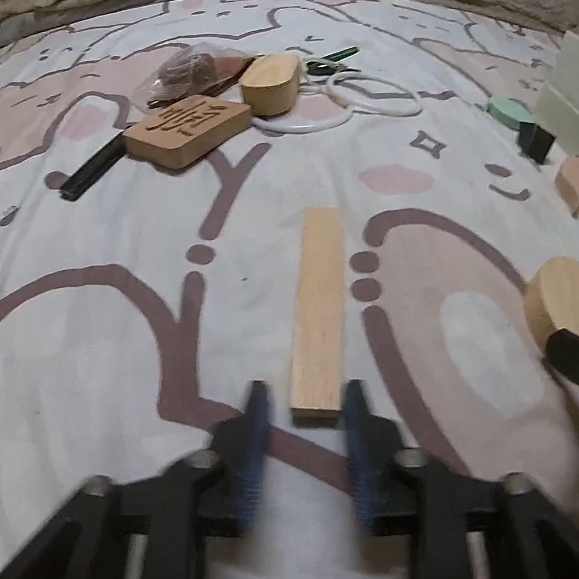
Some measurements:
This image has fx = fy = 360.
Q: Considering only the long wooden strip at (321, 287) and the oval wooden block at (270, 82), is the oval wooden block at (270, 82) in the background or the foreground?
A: The background
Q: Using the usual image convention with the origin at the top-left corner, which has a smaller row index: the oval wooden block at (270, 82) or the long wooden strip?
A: The oval wooden block
